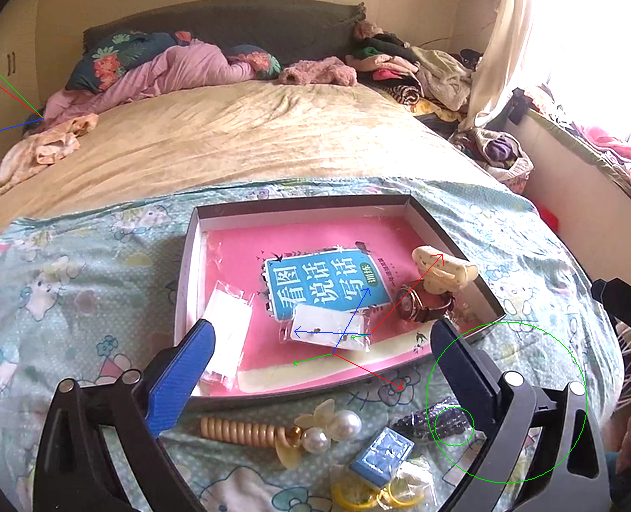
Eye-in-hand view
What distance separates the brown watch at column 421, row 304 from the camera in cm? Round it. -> 23 cm
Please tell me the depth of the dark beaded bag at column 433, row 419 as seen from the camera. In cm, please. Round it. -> 16 cm
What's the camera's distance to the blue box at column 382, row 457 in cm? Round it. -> 14 cm
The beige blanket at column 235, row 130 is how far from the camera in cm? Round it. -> 58 cm
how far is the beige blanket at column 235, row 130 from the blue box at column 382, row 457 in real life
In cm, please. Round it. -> 67 cm
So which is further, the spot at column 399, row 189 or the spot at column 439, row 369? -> The spot at column 399, row 189
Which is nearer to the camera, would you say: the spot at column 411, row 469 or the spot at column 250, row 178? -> The spot at column 411, row 469
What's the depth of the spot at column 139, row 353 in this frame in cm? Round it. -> 19 cm
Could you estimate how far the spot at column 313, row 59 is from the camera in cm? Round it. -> 148 cm
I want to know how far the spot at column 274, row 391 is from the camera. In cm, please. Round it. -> 19 cm
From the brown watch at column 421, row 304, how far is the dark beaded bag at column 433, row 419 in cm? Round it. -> 10 cm
